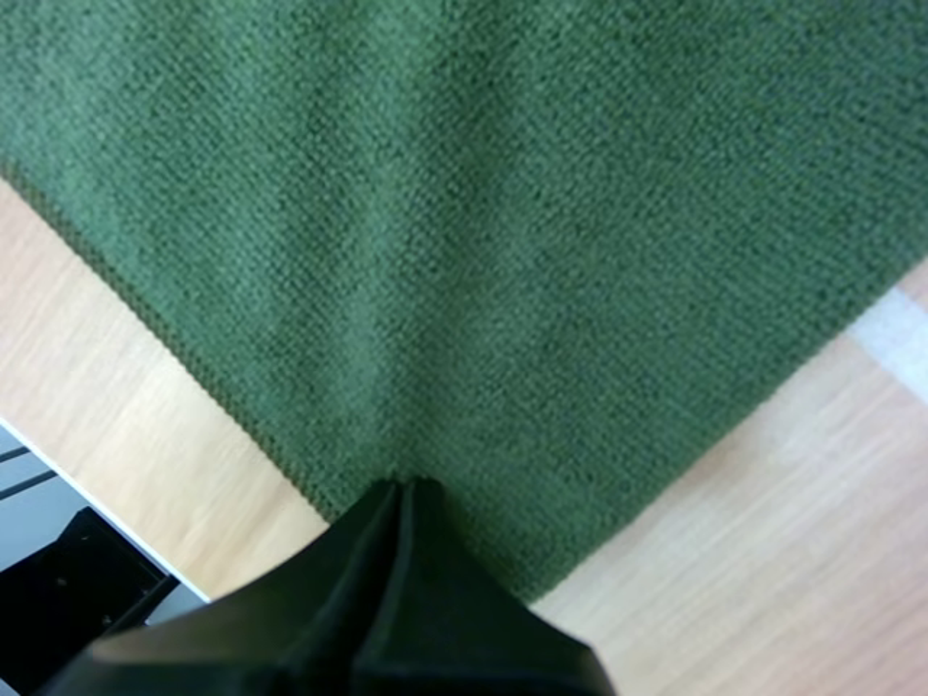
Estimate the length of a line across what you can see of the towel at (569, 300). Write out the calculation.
Real size ~ 14.2 cm
Edges: (125, 300), (875, 300)
Size in pixels = 875 - 125 = 750 px
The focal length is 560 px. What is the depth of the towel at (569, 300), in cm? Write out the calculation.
Distance = focal length * real size / size in pixels = 560 * 14.2 / 750 = 10.6 cm
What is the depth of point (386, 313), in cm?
10.5
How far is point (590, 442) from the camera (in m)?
0.10
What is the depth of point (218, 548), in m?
0.13
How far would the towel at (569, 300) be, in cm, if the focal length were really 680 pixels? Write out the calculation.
Distance = focal length * real size / size in pixels = 680 * 14.2 / 750 = 12.9 cm
